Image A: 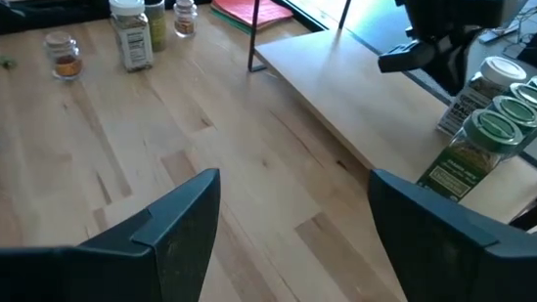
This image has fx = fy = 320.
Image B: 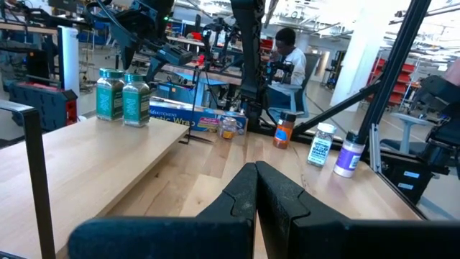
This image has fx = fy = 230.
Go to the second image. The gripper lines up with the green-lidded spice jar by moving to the left.
